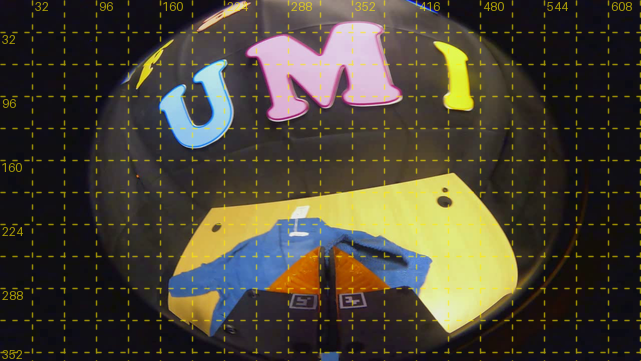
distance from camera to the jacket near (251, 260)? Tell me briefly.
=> Around 36.0 cm.
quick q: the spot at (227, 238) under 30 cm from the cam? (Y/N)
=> N
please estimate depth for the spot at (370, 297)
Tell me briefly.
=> 6.1 cm, roughly.
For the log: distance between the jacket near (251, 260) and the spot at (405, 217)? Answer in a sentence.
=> I'd say 46.1 cm.
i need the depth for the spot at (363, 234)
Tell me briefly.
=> Roughly 38.5 cm from the viewpoint.
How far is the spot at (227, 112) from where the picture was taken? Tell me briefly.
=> About 37.4 cm.
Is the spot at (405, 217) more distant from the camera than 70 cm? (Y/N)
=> N
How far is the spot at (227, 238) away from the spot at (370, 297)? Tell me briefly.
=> Just about 59.3 cm.
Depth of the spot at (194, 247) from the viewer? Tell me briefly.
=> Depth: 46.1 cm.
